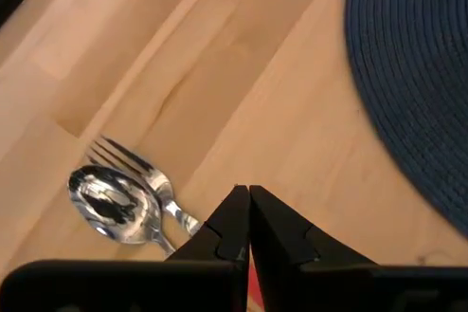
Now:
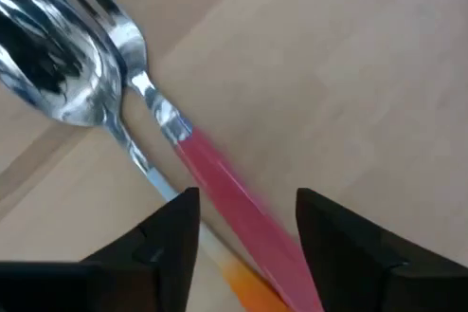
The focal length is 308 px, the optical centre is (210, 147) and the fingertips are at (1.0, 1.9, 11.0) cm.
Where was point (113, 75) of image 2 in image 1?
[154, 207]
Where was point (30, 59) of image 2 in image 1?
[108, 208]
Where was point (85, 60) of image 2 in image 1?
[138, 202]
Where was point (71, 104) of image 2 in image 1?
[131, 230]
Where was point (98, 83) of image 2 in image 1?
[146, 214]
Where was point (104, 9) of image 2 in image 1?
[145, 169]
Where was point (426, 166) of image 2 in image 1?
[366, 220]
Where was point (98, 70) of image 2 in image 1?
[145, 206]
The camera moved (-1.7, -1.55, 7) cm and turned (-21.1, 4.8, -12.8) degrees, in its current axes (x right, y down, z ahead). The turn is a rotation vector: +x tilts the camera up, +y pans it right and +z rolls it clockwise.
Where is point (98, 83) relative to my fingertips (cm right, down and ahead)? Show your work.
Same point in image 1: (146, 214)
Lens distortion: small, but the parallax is too slight for a reliable depth
Depth by eye: about 12.8 cm
Right of the camera = (x - centre x) * depth / focal length = (98 - 210) * 12.8 / 308 = -4.7 cm
Down from the camera = (y - centre y) * depth / focal length = (83 - 147) * 12.8 / 308 = -2.7 cm
Offset = (right, down, depth) - fingertips = (-4.7, -2.7, 12.8) - (1.0, 1.9, 11.0) = (-5.7, -4.6, 1.8) cm
Between the fingers? no
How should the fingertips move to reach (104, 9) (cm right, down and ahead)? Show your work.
Same point in image 1: (145, 169)
Lens distortion: small, but the parallax is too slight for a reliable depth
Depth by eye: about 13.1 cm
Right of the camera = (x - centre x) * depth / focal length = (104 - 210) * 13.1 / 308 = -4.5 cm
Down from the camera = (y - centre y) * depth / focal length = (9 - 147) * 13.1 / 308 = -5.9 cm
Offset = (right, down, depth) - fingertips = (-4.5, -5.9, 13.1) - (1.0, 1.9, 11.0) = (-5.5, -7.8, 2.1) cm
Between the fingers? no
